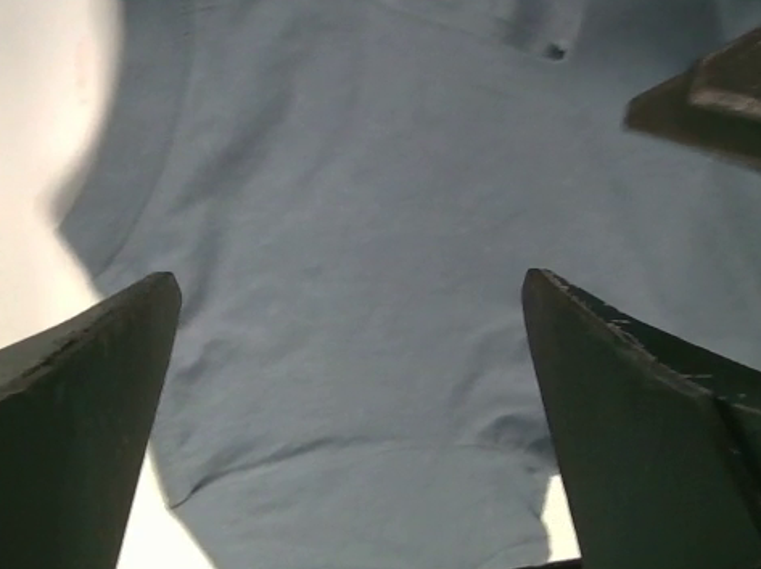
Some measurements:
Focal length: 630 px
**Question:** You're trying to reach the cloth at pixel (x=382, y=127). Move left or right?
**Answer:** right

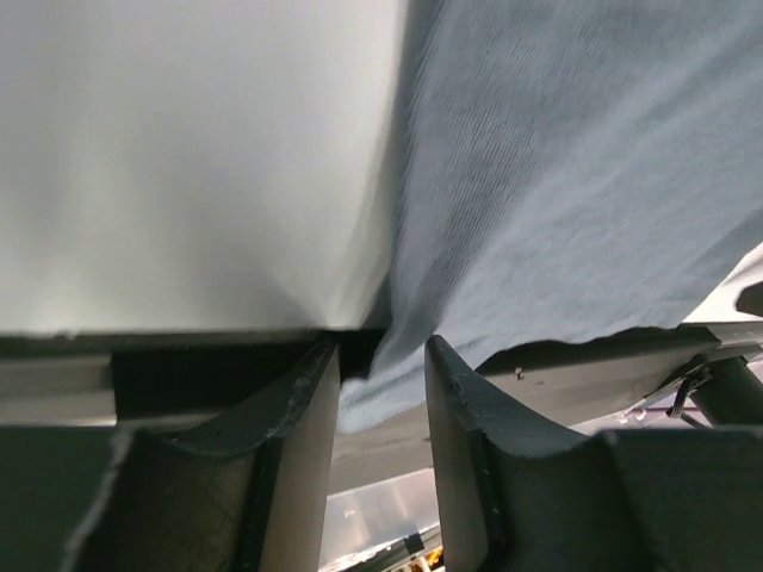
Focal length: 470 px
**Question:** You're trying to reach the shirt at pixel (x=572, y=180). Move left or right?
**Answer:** right

